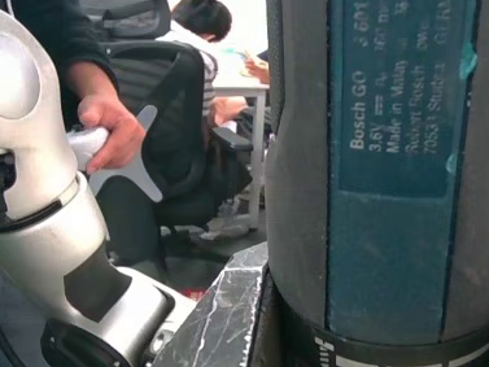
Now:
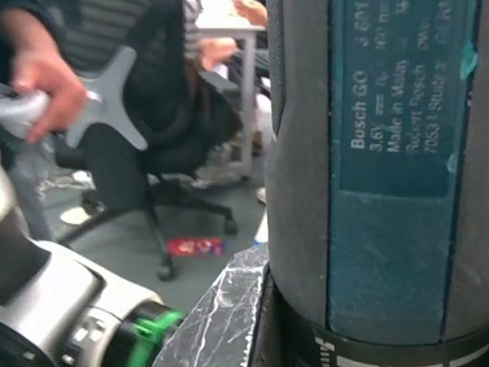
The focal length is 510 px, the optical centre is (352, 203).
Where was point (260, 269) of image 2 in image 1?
on the gripper
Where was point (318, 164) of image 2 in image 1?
on the gripper
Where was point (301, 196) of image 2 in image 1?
on the gripper
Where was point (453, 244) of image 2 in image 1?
on the gripper
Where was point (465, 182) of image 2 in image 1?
on the gripper
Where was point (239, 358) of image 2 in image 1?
on the gripper
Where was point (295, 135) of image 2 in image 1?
on the gripper
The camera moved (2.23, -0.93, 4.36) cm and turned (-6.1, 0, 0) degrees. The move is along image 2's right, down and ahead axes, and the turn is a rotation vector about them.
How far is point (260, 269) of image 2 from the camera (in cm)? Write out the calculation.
Match in image 1: it moves with the camera, so can't triangulate
Depth by eye ≈ 7.5 cm
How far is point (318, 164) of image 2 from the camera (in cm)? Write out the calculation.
Match in image 1: it moves with the camera, so can't triangulate
Depth by eye ≈ 6.1 cm
